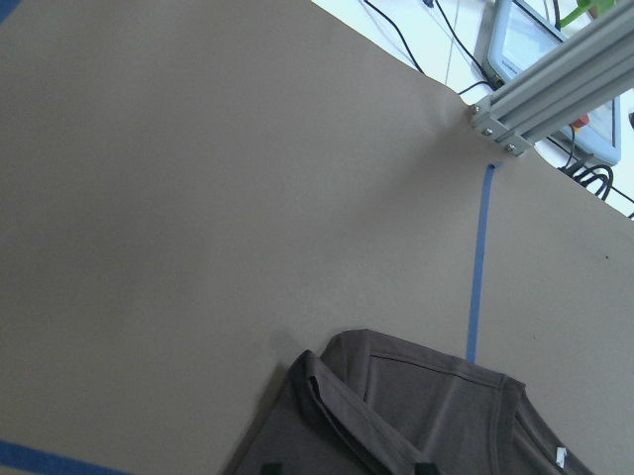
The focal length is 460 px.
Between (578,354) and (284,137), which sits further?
(578,354)

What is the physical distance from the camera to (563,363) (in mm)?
419

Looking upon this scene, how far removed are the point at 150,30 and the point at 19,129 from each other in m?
0.118

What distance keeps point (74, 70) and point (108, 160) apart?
0.064 meters

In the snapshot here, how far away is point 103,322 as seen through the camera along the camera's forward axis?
0.250 metres

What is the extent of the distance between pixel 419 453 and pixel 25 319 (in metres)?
0.258

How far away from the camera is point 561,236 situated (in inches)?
19.00

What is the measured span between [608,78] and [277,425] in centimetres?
37.2

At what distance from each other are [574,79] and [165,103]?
0.332m

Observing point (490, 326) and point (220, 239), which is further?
point (490, 326)

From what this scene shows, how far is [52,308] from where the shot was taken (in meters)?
0.241

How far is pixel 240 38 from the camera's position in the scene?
0.362 m

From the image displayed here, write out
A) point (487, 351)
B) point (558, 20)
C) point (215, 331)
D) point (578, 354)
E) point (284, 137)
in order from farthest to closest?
1. point (558, 20)
2. point (578, 354)
3. point (487, 351)
4. point (284, 137)
5. point (215, 331)

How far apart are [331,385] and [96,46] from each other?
271mm

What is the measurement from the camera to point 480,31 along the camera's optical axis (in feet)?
2.433

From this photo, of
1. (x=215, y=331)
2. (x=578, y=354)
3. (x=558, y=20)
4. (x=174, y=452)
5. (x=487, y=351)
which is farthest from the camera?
(x=558, y=20)

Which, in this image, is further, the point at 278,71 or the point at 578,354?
the point at 578,354

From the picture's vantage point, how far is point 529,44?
2.470 feet

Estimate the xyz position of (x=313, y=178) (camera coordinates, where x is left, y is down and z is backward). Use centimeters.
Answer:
(0.3, -4.7, -35.1)

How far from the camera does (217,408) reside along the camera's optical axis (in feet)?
0.864

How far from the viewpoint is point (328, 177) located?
0.359 metres

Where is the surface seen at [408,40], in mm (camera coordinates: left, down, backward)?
(-127, -280, -643)

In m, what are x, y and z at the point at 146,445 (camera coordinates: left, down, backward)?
(0.090, 0.108, -0.241)
